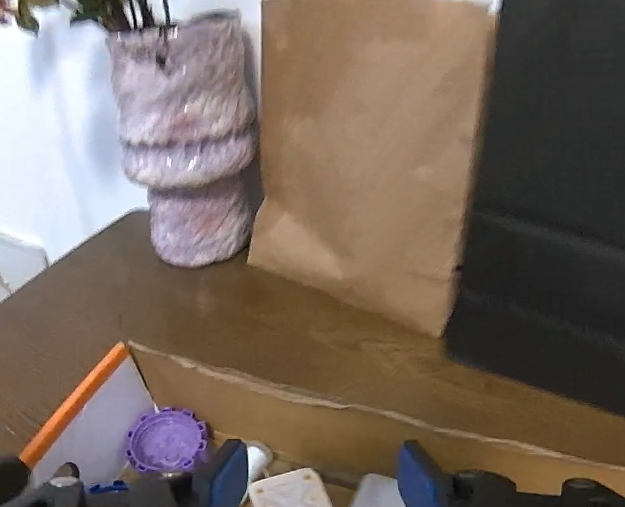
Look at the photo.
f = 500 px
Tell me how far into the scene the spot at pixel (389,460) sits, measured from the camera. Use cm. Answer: Estimated at 26.2 cm.
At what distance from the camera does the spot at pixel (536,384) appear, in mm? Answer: Its depth is about 350 mm.
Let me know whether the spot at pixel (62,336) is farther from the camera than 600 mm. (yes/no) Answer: no
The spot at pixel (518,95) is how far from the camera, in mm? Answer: Roughly 278 mm.
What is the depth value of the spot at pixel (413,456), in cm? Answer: The camera is 10.8 cm from the spot at pixel (413,456).
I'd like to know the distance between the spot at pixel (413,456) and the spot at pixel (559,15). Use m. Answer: I'd say 0.261 m.
